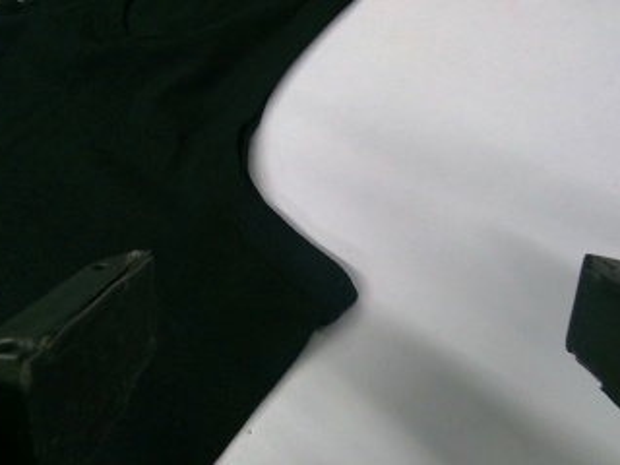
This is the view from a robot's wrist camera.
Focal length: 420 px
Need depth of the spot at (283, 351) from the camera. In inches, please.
It's roughly 5.7 inches from the lens.
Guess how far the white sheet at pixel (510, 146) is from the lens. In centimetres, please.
I'd estimate 16.5 centimetres.
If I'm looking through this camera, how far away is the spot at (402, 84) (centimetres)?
Roughly 19.1 centimetres from the viewpoint.
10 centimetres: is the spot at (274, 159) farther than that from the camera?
yep
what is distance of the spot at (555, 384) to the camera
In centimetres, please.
12.4 centimetres.
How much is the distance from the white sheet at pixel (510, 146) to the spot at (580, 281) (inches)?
Estimated: 3.7 inches.
